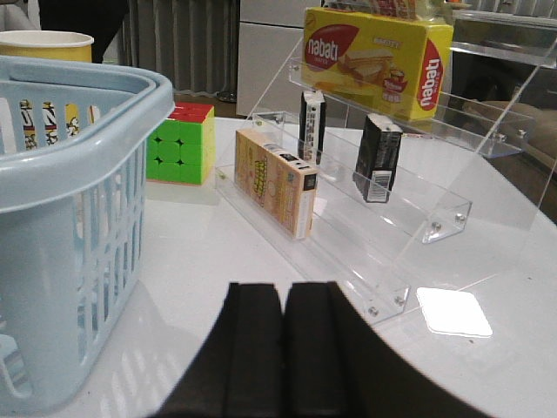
(1) I need the depth offset of the spot at pixel 179,166 relative to the similar dark pack @ 312,122, please. No need to be exact.
Solution: about 4 inches
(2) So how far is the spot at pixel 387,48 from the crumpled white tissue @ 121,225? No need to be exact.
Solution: not in this picture
